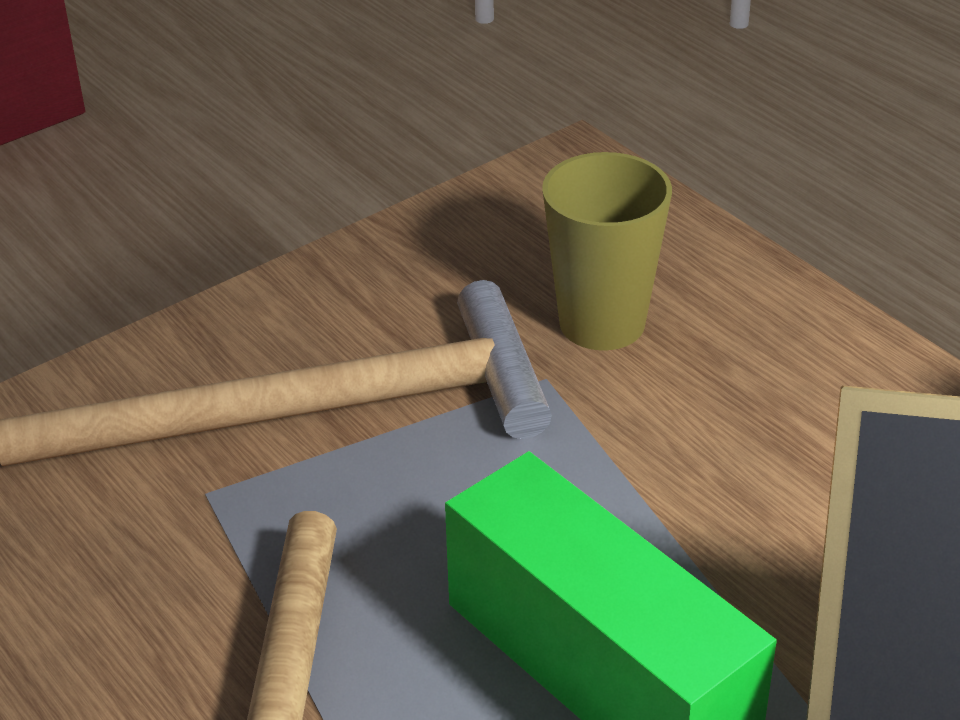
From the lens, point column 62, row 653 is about 833mm away.
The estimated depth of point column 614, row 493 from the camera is 908mm.
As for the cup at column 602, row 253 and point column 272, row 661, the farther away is the cup at column 602, row 253.
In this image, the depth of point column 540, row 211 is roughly 1106mm.
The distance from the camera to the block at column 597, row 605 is 754mm.
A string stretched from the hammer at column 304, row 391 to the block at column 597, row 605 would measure 255mm.
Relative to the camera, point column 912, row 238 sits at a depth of 2158mm.
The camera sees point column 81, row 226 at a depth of 2209mm.
